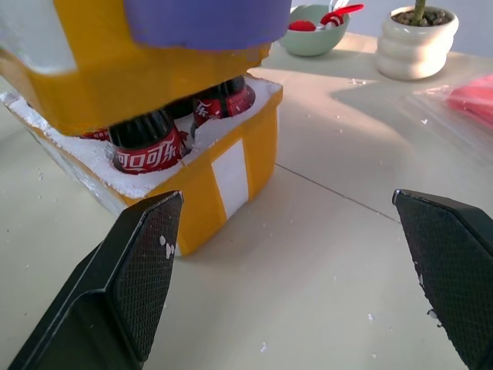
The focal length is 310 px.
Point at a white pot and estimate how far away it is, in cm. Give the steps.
Position in the image: (416, 38)
Edge pixels: (380, 37), (449, 49)
Apparent size = √((449 - 380)² + (49 - 37)²) = 70 px
Actual size ≈ 9.4 cm
Distance from the camera = focal length × actual size / apparent size = 310 × 9.4 / 70 = 41.6 cm
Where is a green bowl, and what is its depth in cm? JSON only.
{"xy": [316, 35], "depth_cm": 49.1}
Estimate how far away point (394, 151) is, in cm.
32.9
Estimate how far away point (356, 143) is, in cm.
34.6
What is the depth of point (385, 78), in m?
0.445
